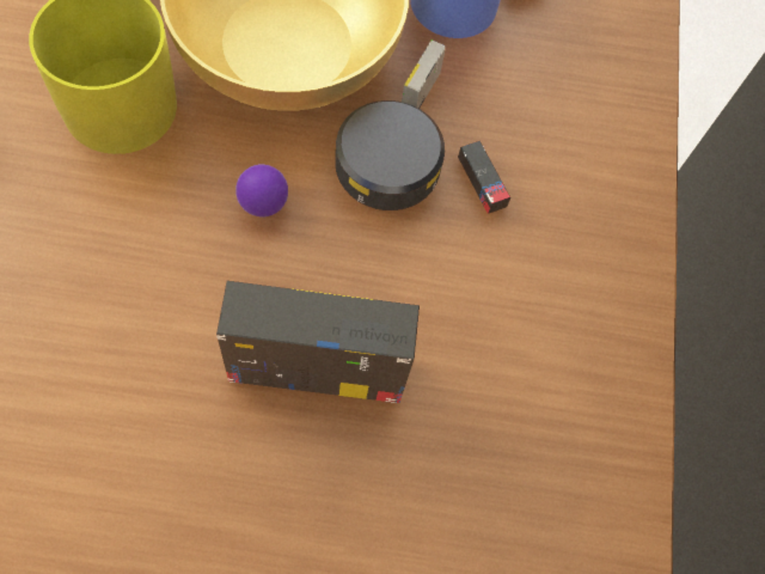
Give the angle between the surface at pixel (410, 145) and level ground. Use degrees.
0°.
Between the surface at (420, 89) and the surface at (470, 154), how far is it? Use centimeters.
6.6 cm.
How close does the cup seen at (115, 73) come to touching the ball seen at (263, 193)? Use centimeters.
8.1 cm.
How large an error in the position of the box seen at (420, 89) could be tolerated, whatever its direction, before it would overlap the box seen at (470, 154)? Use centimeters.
5.1 cm.
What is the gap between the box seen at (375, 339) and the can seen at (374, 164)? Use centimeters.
11.6 cm.
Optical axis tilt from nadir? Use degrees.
24°.
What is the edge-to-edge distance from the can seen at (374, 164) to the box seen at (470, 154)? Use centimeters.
1.6 cm.
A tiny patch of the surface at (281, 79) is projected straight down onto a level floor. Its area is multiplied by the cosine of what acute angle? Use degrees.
0°.
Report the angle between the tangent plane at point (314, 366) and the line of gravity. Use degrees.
0°.
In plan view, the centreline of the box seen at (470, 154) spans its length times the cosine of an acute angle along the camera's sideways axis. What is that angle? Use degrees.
67°.
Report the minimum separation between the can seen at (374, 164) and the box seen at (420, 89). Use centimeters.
1.0 cm.
